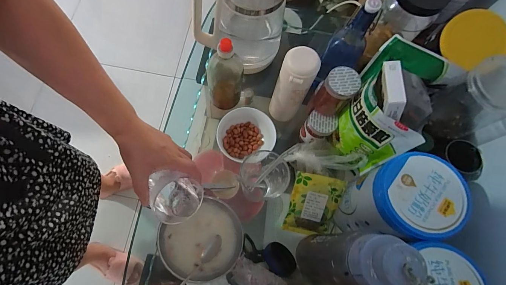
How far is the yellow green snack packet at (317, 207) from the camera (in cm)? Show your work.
Opposite edges: (322, 175), (306, 234)
True size ≈ 12.3 cm
Size in pixels = √((322 − 306)² + (234 − 175)²) = 61 px
Focal length ≈ 260 px
Depth = focal length × true size / size in pixels = 260 × 12.3 / 61 = 52.4 cm
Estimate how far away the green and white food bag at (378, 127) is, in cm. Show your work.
Opposite edges: (371, 77), (418, 146)
True size ≈ 15.2 cm
Size in pixels = √((418 − 371)² + (146 − 77)²) = 83 px
Depth = focal length × true size / size in pixels = 260 × 15.2 / 83 = 47.6 cm
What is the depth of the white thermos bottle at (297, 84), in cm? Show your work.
Opposite edges: (308, 47), (276, 121)
True size ≈ 16.3 cm
Size in pixels = √((308 − 276)² + (121 − 47)²) = 81 px
Depth = focal length × true size / size in pixels = 260 × 16.3 / 81 = 52.3 cm
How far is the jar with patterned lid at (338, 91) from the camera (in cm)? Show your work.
Opposite edges: (354, 69), (318, 112)
True size ≈ 10.7 cm
Size in pixels = √((354 − 318)² + (112 − 69)²) = 56 px
Depth = focal length × true size / size in pixels = 260 × 10.7 / 56 = 49.7 cm
